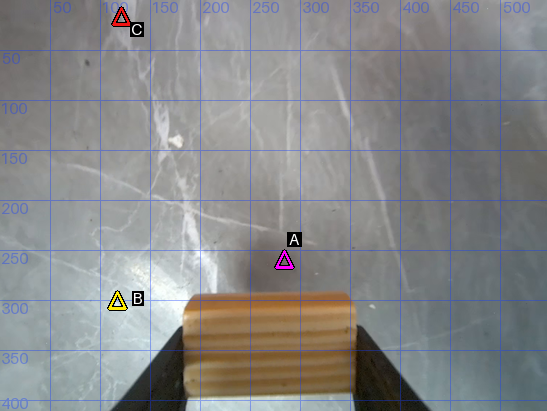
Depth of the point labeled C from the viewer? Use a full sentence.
The camera is separated from the point labeled C by 4.9 inches.
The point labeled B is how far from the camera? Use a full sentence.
The distance between the camera and the point labeled B comes out to 5.2 inches.
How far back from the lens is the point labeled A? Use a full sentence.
The camera is separated from the point labeled A by 5.3 inches.
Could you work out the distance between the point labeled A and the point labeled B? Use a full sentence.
The real-world distance between the point labeled A and the point labeled B is approximately 3.6 inches.
